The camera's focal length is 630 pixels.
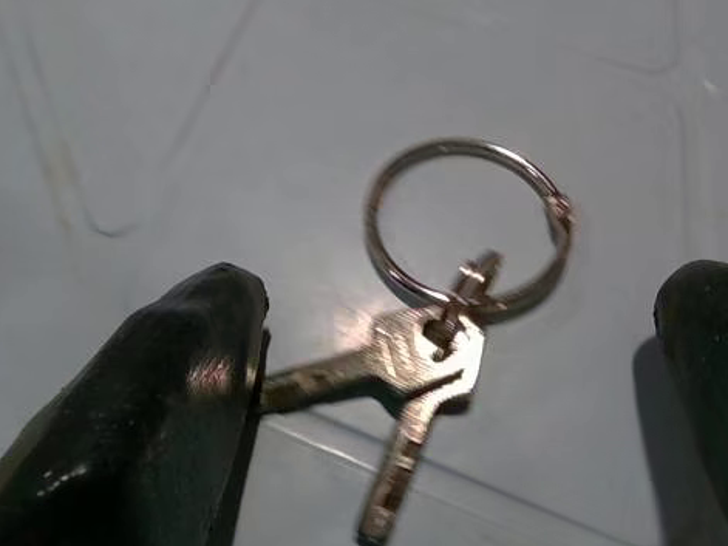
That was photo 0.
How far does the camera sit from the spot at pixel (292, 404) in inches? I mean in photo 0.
4.2 inches.

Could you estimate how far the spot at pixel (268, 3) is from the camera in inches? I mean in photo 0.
6.1 inches.

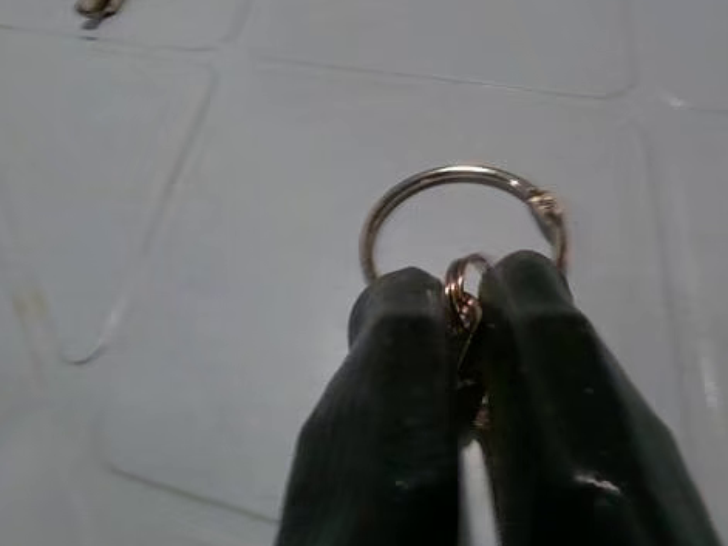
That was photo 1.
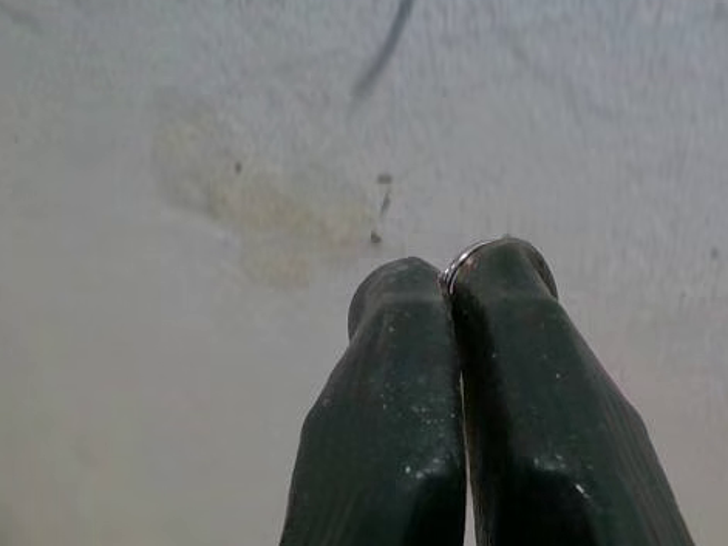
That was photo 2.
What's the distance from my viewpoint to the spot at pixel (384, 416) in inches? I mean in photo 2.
2.4 inches.

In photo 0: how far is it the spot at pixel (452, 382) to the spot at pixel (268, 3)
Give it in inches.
4.2 inches.

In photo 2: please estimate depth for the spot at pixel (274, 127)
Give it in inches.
9.1 inches.

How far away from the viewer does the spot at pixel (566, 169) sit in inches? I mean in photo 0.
5.2 inches.

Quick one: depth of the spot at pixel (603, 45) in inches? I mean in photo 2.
6.5 inches.

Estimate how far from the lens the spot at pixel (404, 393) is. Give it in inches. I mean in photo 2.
2.5 inches.

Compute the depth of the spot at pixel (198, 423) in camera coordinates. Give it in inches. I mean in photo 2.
13.2 inches.

